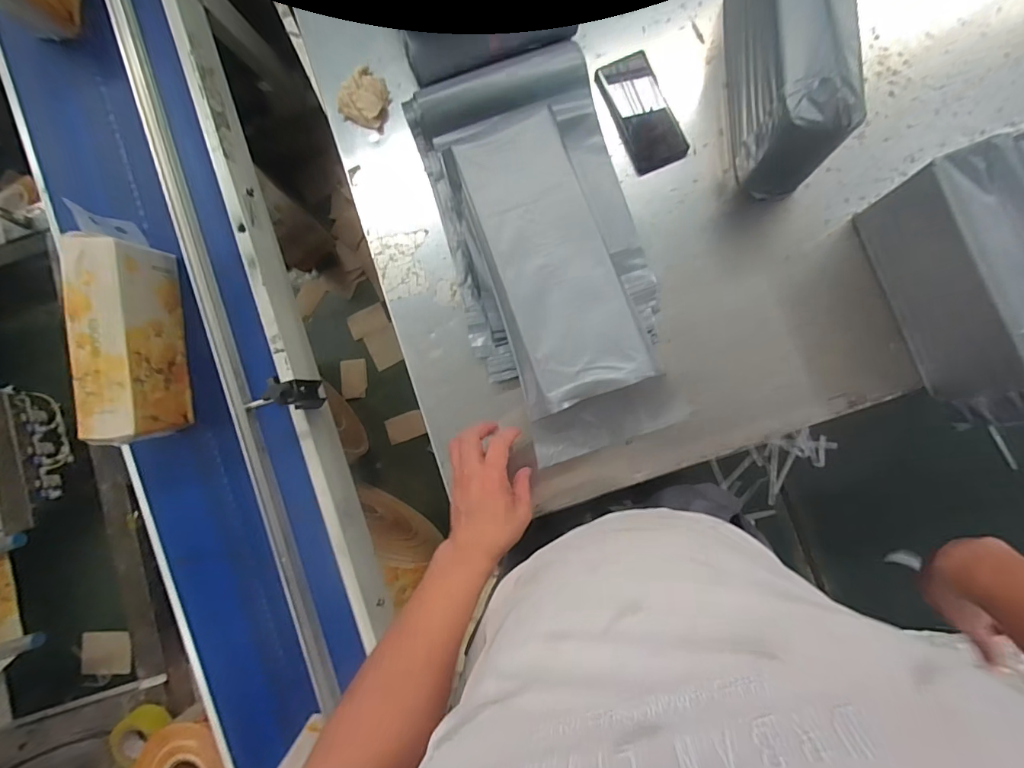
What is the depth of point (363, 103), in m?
0.671
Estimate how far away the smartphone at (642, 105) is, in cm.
65.8
